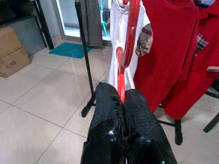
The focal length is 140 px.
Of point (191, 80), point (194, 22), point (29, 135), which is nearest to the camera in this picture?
point (194, 22)

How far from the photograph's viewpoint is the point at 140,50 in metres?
0.63

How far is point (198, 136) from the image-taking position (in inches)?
35.55

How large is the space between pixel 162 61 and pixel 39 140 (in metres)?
0.92

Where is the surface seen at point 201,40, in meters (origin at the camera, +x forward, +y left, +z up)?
(0.561, -0.374, 0.165)

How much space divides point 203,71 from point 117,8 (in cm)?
49.7

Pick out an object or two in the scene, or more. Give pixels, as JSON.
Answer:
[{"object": "red plastic hanger", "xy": [129, 37]}]

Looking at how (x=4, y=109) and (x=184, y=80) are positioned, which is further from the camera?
(x=4, y=109)

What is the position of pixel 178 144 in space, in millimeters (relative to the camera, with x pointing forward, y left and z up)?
(864, -432, -411)

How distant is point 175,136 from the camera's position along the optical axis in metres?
0.90

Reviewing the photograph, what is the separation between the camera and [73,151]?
33.72 inches

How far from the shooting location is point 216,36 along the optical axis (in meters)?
0.52

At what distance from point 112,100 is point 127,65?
0.02 meters

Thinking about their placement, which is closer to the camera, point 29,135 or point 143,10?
point 143,10

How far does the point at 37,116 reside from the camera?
3.488 feet

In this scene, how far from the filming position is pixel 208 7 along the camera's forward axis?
50.9 centimetres

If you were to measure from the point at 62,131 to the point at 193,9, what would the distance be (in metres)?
1.00

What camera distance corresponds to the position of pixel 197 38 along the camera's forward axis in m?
0.56
